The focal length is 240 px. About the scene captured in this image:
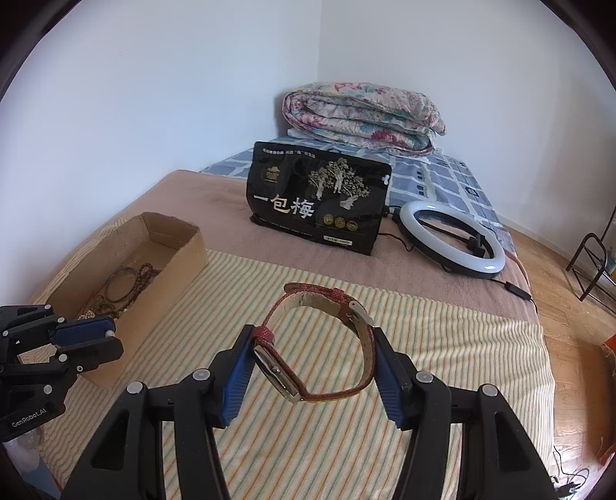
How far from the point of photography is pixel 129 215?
0.45m

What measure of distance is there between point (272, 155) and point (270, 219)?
0.377 ft

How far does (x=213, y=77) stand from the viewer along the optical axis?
0.56 metres

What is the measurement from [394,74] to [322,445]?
64.69 inches

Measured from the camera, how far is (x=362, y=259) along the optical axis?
375 mm

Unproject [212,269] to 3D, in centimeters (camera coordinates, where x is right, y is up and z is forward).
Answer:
(-14.7, -0.2, 33.8)

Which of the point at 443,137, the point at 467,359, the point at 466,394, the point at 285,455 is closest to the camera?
the point at 466,394

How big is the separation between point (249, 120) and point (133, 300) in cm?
88.6

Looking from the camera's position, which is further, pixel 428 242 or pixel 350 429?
pixel 428 242

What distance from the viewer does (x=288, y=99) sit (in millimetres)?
896

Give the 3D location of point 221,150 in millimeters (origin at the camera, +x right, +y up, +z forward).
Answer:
(-334, 447, 775)

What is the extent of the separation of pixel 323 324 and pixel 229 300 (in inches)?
4.92

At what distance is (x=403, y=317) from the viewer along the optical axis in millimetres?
286

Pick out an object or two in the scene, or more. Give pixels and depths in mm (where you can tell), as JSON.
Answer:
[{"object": "looped watch", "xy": [283, 371], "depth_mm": 94}, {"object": "black snack bag", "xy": [320, 200], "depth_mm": 367}, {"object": "ring light", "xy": [454, 239]}]

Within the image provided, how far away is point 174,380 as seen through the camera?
20.7 cm

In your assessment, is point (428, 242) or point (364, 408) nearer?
point (364, 408)

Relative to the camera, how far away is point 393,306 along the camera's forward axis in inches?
11.75

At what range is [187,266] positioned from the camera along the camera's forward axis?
0.29 meters
